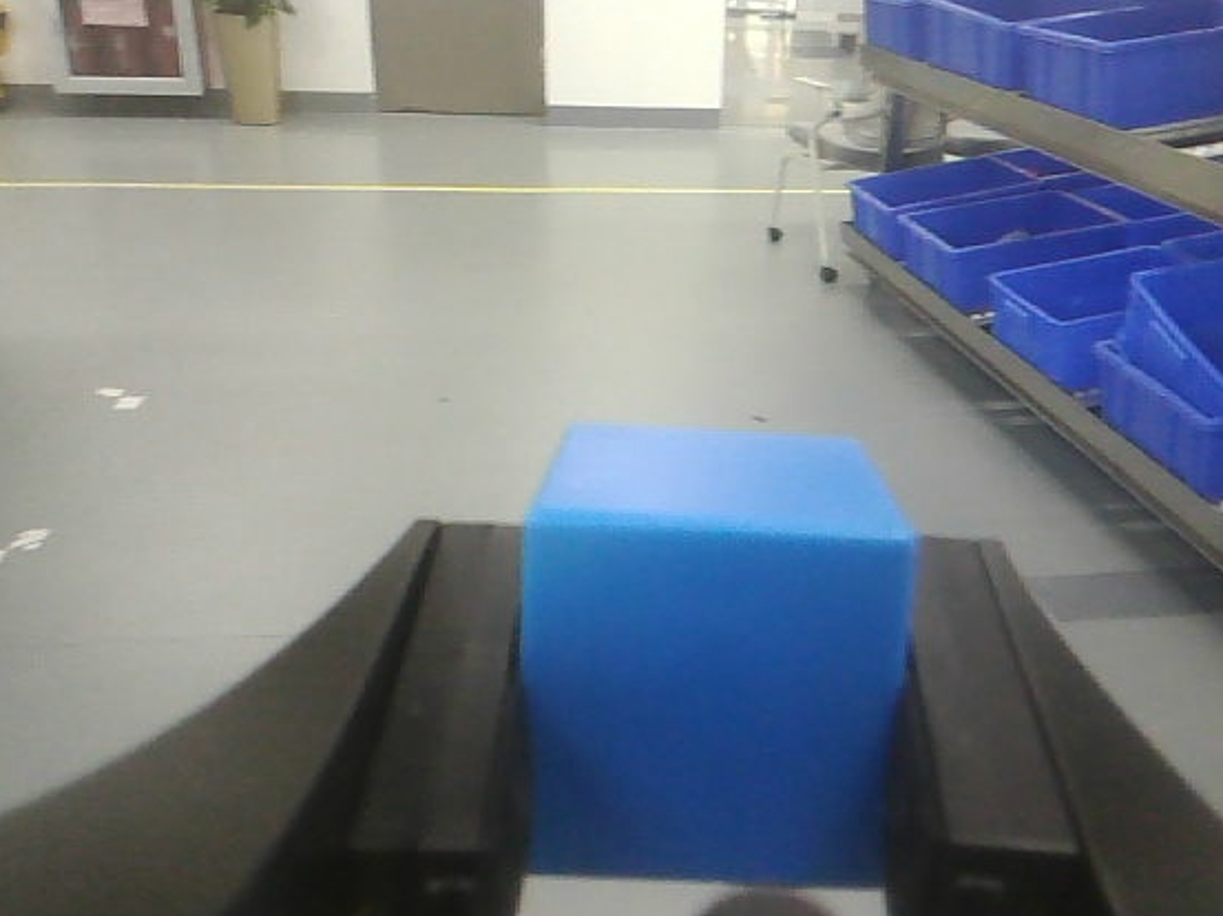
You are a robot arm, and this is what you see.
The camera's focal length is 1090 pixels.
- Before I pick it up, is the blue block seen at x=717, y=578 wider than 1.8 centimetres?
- Yes
